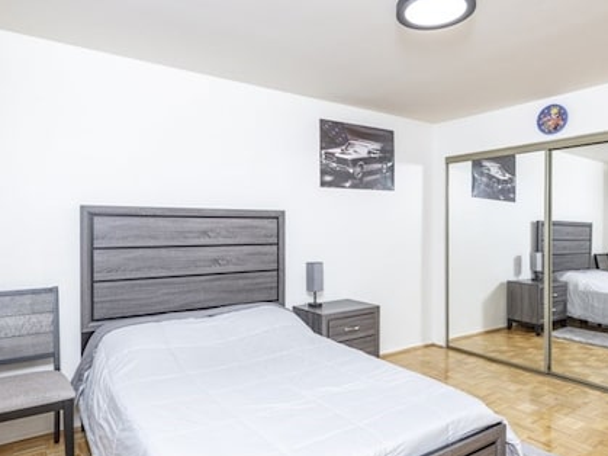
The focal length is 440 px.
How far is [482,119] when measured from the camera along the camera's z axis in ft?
14.5

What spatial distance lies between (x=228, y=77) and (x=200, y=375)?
2298 mm

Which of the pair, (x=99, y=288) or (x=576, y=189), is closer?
(x=99, y=288)

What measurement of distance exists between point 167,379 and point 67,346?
1.09 meters

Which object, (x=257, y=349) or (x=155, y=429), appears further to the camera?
(x=257, y=349)

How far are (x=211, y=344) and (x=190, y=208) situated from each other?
1105 millimetres

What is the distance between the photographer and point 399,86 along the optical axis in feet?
12.0

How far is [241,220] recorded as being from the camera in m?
3.51

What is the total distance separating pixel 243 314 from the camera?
10.2 ft

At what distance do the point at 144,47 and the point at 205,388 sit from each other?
2212 mm

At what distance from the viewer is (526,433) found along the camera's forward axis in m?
2.74

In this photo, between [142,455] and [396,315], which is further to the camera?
[396,315]

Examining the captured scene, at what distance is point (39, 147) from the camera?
9.49 ft

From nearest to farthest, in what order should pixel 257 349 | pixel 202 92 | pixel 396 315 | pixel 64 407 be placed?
pixel 64 407 < pixel 257 349 < pixel 202 92 < pixel 396 315

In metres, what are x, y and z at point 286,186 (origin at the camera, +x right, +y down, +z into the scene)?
(-0.15, -0.36, 3.89)

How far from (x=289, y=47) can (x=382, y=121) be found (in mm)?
1839

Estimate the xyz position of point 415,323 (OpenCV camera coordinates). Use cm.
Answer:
(126, 107, 478)

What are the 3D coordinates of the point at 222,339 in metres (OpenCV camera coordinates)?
(-0.52, 0.72, 2.81)

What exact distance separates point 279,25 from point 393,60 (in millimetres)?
912

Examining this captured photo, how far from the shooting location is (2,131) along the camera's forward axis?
2.79 meters

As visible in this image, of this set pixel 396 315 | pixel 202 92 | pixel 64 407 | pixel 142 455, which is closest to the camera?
pixel 142 455

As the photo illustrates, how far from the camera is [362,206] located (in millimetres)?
4370

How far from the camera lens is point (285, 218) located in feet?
12.5
